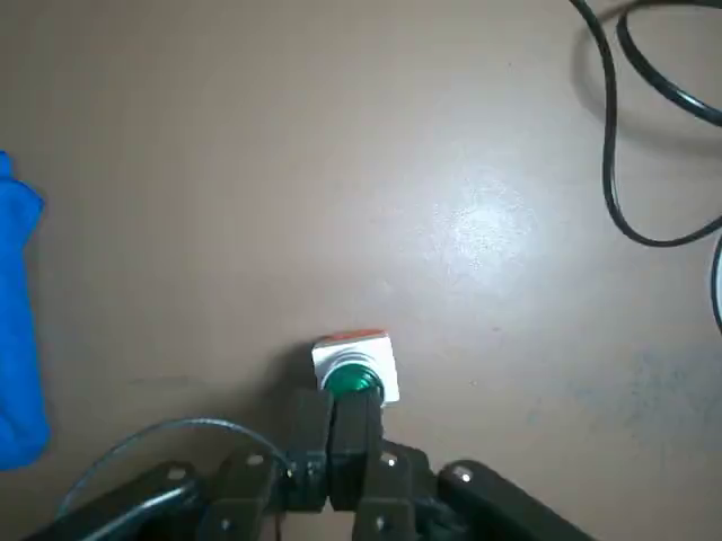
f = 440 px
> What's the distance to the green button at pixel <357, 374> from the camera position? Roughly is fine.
Roughly 0.18 meters
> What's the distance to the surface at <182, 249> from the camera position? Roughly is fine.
Roughly 0.25 meters
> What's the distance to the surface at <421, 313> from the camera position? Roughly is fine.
Roughly 0.25 meters
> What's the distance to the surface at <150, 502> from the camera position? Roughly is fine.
Roughly 0.09 meters
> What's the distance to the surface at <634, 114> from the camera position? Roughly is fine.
Roughly 0.24 meters
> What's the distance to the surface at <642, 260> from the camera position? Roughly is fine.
Roughly 0.24 meters
